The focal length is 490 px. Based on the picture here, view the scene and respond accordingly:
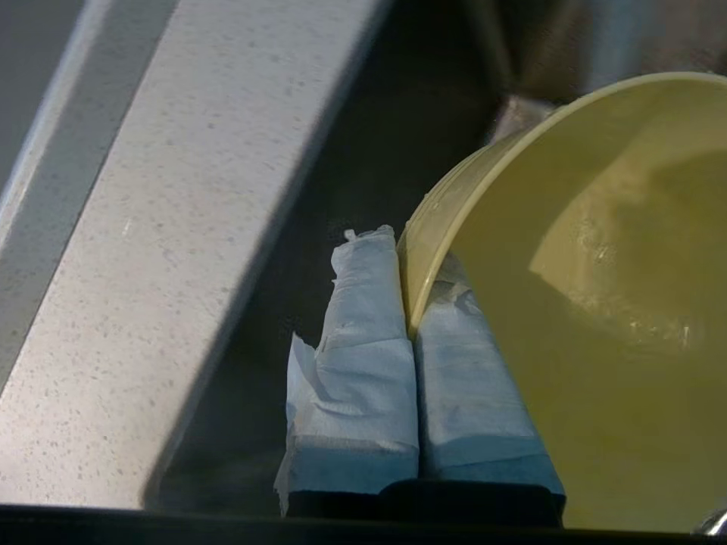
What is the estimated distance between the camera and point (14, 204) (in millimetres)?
296

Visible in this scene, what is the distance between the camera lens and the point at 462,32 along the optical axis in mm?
343

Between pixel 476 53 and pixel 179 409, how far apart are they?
1.063 ft

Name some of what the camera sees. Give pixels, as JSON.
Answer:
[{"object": "bowl", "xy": [654, 288]}]

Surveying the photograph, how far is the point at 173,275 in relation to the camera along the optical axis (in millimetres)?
290

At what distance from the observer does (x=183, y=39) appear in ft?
1.01

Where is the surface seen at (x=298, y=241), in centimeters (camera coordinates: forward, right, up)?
(29.7, -4.0, 1.9)

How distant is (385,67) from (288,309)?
0.531 feet

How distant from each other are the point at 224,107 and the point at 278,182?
0.06m

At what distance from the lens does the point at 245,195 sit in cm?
27.8

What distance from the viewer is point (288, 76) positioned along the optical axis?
277 mm

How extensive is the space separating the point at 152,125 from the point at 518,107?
310mm

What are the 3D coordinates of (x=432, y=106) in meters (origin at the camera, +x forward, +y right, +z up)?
(0.356, 0.050, 0.121)

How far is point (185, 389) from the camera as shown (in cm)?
28.0

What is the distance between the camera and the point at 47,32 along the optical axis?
0.914 feet
